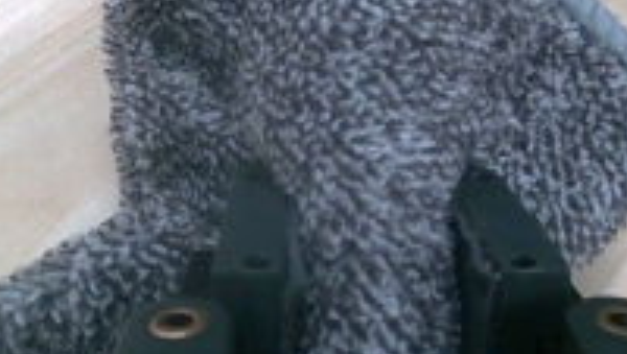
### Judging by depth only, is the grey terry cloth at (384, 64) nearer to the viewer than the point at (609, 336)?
no

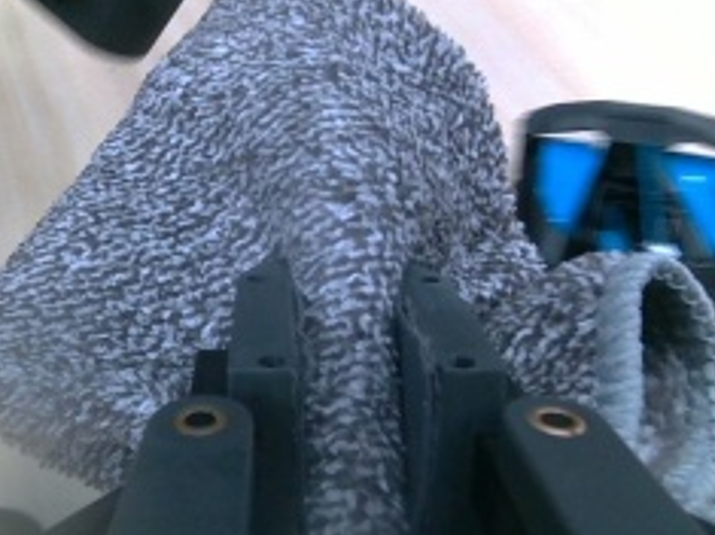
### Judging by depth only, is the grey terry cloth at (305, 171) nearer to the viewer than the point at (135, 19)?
yes

